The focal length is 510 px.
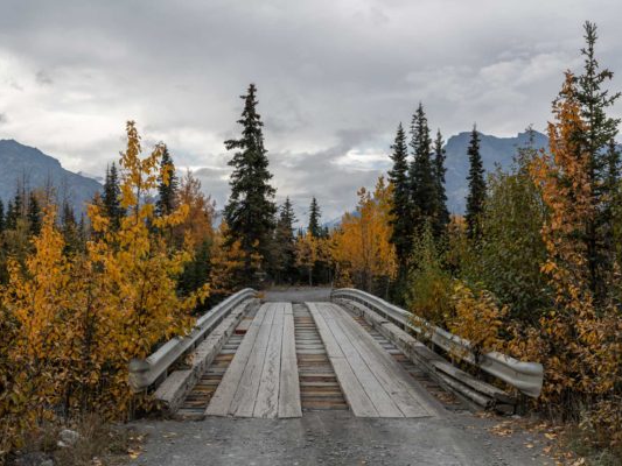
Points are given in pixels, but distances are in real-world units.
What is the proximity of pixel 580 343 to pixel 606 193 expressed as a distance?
7.11 ft

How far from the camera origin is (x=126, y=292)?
20.7 ft

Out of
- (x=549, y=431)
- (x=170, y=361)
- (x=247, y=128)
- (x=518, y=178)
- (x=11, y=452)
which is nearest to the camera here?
(x=11, y=452)

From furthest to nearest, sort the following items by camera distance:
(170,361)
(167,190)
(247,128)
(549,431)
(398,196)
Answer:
1. (167,190)
2. (398,196)
3. (247,128)
4. (170,361)
5. (549,431)

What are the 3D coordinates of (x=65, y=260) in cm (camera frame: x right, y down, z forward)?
(-450, 50, 928)

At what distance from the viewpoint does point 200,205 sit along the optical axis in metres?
51.9

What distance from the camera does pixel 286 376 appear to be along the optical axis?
25.2 ft

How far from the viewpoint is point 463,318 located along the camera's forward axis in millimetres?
6580

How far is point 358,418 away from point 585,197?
170 inches

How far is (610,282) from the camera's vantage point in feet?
21.1

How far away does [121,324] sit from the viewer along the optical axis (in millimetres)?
6212

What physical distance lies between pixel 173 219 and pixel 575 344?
5390mm

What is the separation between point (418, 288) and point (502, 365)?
3905 mm

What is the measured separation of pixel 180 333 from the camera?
650 centimetres

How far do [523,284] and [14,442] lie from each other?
6609 millimetres

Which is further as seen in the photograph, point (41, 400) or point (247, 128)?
point (247, 128)

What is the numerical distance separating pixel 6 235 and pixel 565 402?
56566mm

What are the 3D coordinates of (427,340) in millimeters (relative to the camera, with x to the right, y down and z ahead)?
(2121, 1962, 9190)

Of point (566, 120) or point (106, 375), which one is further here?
point (566, 120)

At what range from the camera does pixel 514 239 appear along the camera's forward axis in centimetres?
823

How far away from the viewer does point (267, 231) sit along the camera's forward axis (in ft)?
120

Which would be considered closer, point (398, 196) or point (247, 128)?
point (247, 128)

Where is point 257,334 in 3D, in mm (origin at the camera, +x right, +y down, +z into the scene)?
(-1239, 2357, 11662)
